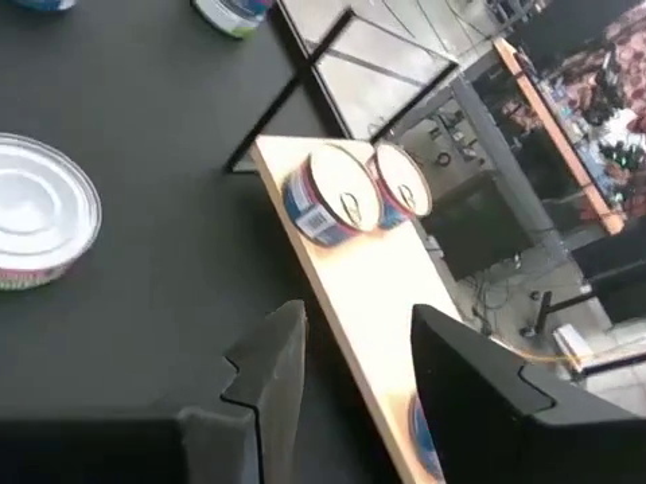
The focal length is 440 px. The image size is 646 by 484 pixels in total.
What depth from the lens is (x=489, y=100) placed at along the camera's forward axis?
110.97 inches

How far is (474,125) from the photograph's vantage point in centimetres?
271.8

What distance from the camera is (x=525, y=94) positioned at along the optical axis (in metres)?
2.413

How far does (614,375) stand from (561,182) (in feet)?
5.337

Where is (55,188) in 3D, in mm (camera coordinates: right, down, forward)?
(-155, -31, 251)

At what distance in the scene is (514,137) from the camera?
3037 mm

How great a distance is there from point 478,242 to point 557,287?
1.298 metres

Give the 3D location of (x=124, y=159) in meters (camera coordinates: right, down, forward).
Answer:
(-0.152, -0.063, 0.333)

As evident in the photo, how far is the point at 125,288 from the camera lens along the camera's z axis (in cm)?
28.7

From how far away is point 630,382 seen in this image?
3523 millimetres

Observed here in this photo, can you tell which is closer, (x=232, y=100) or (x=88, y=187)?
(x=88, y=187)

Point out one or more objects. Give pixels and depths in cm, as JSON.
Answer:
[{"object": "silver-topped tin", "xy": [7, 207], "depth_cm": 22.9}, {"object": "shelf", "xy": [353, 288], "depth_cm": 38.7}]

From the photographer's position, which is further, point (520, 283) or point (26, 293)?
point (520, 283)

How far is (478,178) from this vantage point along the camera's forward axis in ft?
7.895

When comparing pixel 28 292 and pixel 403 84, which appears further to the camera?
pixel 403 84

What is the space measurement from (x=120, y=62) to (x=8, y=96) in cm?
10.8

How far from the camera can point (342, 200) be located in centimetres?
36.4

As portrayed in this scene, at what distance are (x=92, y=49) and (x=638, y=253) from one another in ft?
11.421
